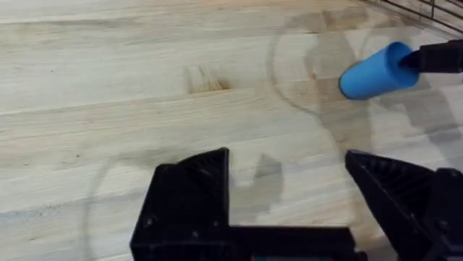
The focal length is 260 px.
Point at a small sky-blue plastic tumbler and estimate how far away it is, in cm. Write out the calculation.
Position in the image: (377, 76)
Opposite edges: (372, 56), (383, 93)
Apparent size = √((383 - 372)² + (93 - 56)²) = 39 px
True size ≈ 6.2 cm
Depth = focal length × true size / apparent size = 260 × 6.2 / 39 = 41.3 cm
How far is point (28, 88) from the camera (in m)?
0.40
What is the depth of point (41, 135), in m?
0.39
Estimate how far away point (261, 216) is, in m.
0.44
